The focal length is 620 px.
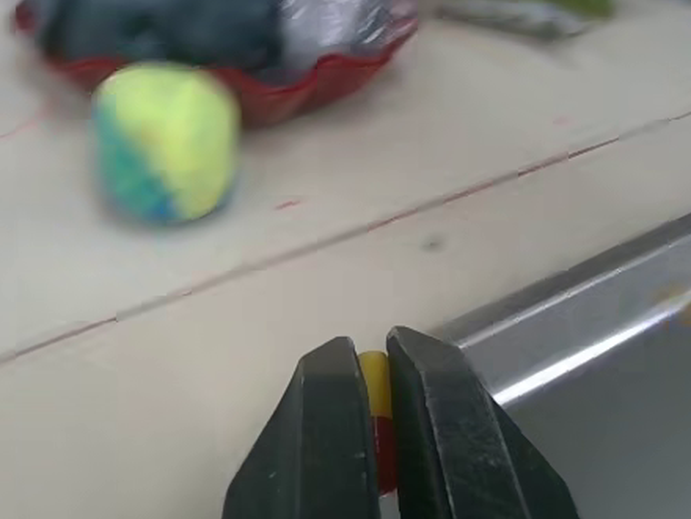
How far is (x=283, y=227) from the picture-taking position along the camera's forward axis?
291 mm

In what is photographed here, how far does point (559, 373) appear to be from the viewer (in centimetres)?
23.7

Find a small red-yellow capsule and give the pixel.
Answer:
(371,389)

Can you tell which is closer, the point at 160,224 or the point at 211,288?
the point at 211,288

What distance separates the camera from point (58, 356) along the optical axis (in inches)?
8.94

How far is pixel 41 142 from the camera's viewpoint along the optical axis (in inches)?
13.26

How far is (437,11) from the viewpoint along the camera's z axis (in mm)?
479

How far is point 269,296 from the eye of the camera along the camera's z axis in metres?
0.257

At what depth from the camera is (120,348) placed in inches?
9.11

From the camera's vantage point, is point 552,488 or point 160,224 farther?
point 160,224

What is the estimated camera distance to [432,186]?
0.321 metres

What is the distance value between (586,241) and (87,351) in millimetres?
224

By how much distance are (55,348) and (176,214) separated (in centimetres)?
7.7

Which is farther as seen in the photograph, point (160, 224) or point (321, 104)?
point (321, 104)

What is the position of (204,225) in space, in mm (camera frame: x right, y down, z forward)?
(-66, -16, 289)

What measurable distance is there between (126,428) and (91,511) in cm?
3.1

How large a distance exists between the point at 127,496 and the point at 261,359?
6.8cm

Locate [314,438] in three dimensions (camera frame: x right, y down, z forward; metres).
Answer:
(-0.003, 0.020, 0.067)
